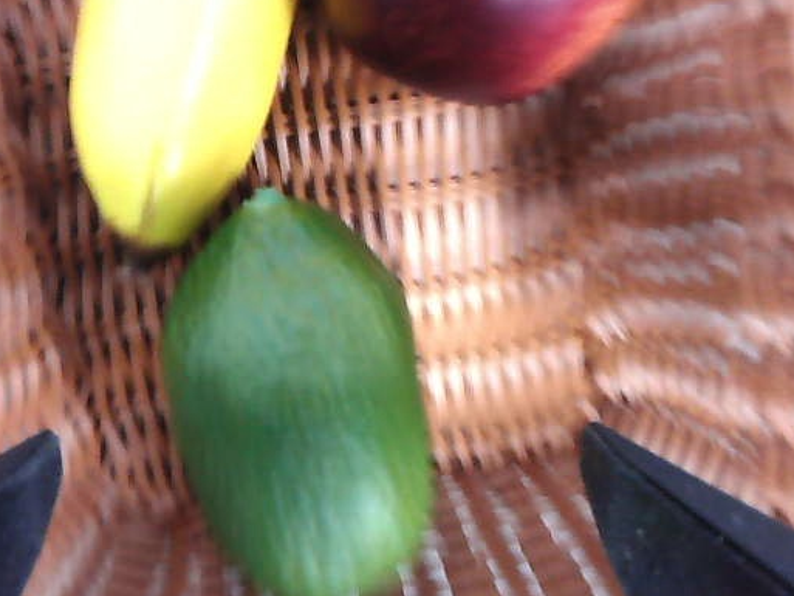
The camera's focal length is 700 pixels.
**How far do you have to raise or lower the gripper, in its own frame, to point straight at the avocado at pixel (290, 353)? In millimetres, please. A rough figure will do.**
up: 14 mm

**How far do you have to raise or lower the gripper, in its own frame, to point straight at the dark red-purple fruit at pixel (472, 2)? In millimetres, please. A rough figure will do.**
up: 73 mm

**How far do you have to raise or lower the gripper, in its own frame, to point straight at the wicker basket at pixel (593, 239)? In millimetres, please. A rough figure will do.**
up: 20 mm

